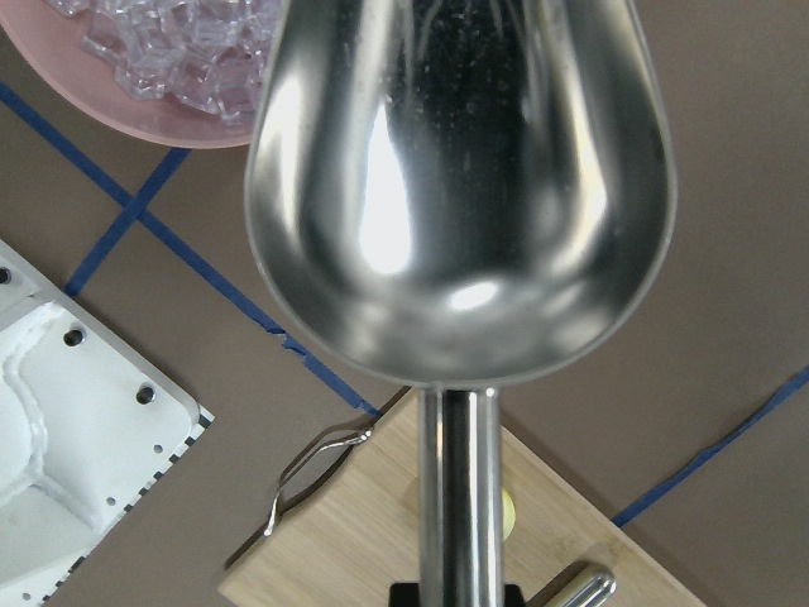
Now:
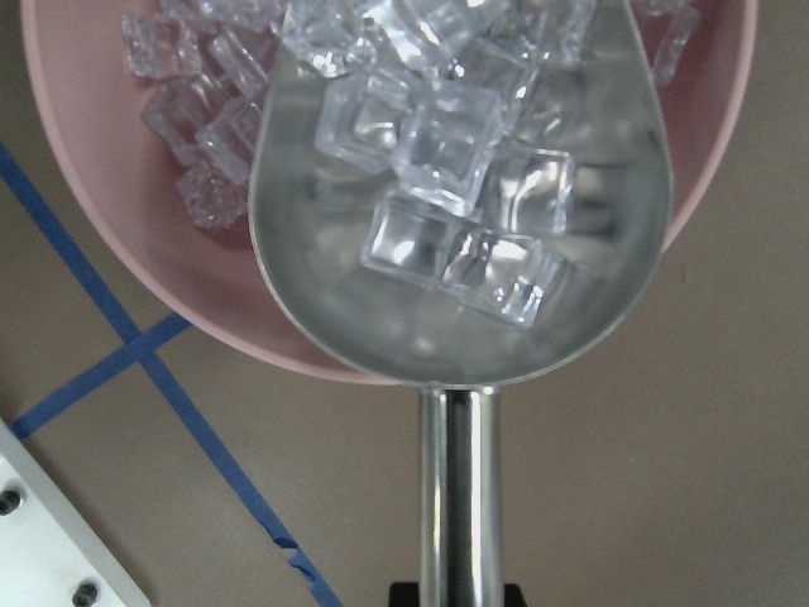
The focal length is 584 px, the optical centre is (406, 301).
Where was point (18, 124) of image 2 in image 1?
[7, 62]
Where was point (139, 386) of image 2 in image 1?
[142, 237]
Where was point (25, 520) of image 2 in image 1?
[90, 349]
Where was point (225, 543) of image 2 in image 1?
[234, 341]
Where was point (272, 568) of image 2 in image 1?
[272, 353]
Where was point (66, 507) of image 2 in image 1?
[117, 339]
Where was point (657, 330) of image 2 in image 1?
hidden
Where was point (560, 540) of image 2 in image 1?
hidden
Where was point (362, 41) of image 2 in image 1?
out of view
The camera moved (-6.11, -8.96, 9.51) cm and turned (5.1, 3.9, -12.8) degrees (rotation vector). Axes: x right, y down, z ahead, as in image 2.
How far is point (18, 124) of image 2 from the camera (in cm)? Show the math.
In image 1: (7, 62)
Lens distortion: small
With the camera's turn undone = (7, 62) rotated by (-5.1, -3.9, 12.8) degrees = (22, 25)
Parallax in y = 25 - 124 = -99 px
Pixels from centre = 25 - 301 = -276 px
Depth = (focal length * move down - pixels from centre * move ahead) / parallax = (584 * (-8.96) - (-276) * 9.51) / (-99) = (-5232.64 - (-2624.76)) / (-99) = -2607.88 / (-99) = 26.3 cm
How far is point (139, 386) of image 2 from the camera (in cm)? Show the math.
In image 1: (142, 237)
Lens distortion: small
With the camera's turn undone = (142, 237) rotated by (-5.1, -3.9, 12.8) degrees = (112, 225)
Parallax in y = 225 - 386 = -161 px
Pixels from centre = 225 - 301 = -76 px
Depth = (focal length * move down - pixels from centre * move ahead) / parallax = (584 * (-8.96) - (-76) * 9.51) / (-161) = (-5232.64 - (-722.76)) / (-161) = -4509.88 / (-161) = 28.0 cm
